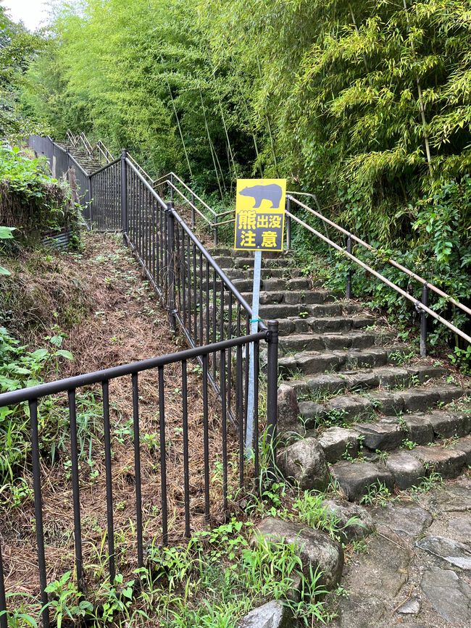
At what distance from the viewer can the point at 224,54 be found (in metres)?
6.04

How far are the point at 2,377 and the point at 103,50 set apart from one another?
985 centimetres

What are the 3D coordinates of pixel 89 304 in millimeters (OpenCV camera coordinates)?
(-1216, -78, 3346)

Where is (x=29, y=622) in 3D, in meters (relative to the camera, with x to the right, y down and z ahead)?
(-0.69, 1.03, 1.34)

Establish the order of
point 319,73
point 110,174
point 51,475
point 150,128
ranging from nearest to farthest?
point 51,475 → point 319,73 → point 110,174 → point 150,128

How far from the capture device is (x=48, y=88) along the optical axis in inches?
628

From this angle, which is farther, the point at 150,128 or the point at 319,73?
the point at 150,128

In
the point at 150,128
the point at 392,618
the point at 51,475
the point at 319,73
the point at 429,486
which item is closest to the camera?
the point at 392,618

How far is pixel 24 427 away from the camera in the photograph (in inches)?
86.0

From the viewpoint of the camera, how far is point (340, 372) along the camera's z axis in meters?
3.54

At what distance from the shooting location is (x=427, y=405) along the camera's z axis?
3.35 meters

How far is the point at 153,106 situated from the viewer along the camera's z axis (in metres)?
9.13

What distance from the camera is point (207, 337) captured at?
290 cm

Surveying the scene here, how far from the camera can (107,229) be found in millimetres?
5160

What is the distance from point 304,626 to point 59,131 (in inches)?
720

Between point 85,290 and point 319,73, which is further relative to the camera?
point 319,73

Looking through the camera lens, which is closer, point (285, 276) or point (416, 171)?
point (416, 171)

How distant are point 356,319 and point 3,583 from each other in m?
3.80

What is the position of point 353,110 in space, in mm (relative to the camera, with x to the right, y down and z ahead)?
(1180, -2028, 4000)

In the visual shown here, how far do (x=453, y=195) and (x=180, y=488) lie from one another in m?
3.27

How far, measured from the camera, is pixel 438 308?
3674 millimetres

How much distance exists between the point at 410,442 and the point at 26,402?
262 cm

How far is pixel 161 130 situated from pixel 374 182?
282 inches
